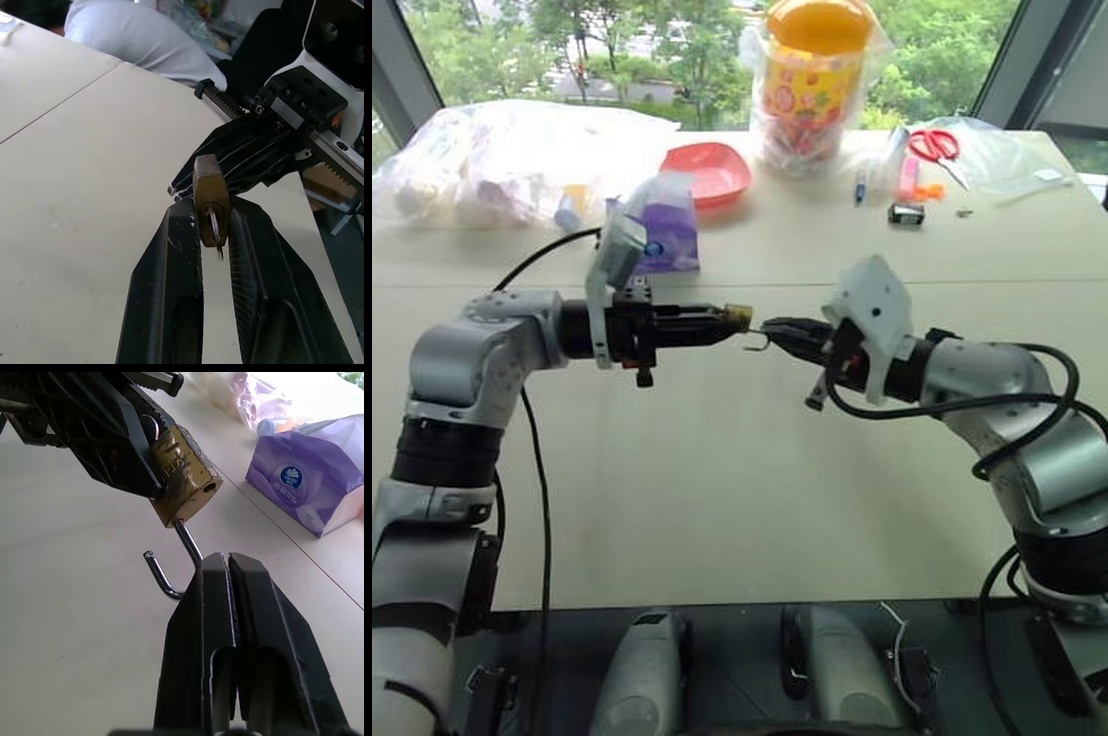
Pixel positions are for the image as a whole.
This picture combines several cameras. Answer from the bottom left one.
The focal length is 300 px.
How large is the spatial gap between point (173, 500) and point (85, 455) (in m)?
0.036

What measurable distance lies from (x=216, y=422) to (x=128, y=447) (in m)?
0.438

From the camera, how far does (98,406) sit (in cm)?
10.2

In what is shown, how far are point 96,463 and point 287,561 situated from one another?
22.9cm

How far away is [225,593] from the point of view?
70 millimetres

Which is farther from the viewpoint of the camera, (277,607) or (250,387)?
(250,387)

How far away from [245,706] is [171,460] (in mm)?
85

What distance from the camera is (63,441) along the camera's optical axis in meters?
0.114

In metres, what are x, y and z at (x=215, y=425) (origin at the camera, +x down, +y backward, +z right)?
(-0.210, -0.486, 0.054)

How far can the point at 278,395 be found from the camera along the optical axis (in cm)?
43.5

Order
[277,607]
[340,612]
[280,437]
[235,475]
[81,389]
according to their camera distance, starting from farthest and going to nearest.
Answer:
[235,475], [280,437], [340,612], [81,389], [277,607]

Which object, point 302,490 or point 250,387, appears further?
point 250,387

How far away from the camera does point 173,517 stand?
0.381ft

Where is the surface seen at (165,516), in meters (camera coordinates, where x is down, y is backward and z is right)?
(-0.015, -0.118, -0.007)

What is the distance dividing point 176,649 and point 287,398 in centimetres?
47.1

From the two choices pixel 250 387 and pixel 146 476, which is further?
pixel 250 387

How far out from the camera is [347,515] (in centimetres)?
32.8

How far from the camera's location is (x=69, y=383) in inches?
4.06

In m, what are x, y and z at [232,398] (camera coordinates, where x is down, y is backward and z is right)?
(-0.247, -0.468, 0.080)

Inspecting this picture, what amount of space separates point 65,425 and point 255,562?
0.271ft

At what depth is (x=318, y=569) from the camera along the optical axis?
0.937ft

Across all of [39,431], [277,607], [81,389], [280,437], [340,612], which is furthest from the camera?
[280,437]

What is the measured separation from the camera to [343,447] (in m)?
0.283
